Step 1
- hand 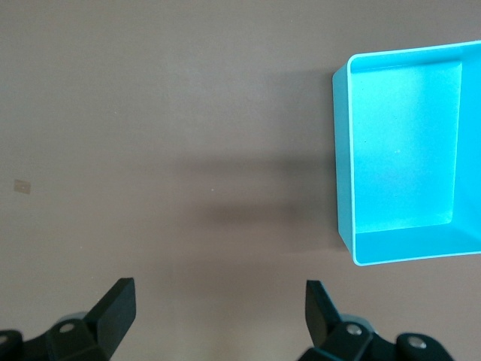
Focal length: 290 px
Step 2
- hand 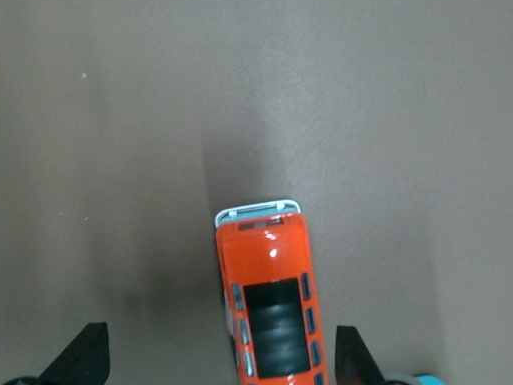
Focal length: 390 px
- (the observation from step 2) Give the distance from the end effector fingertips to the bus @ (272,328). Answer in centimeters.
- My estimate: 3.5 cm.
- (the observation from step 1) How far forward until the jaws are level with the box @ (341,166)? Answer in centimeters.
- 32.7 cm in the pointing direction.
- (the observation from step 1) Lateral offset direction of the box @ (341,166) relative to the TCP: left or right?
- Easy: right.
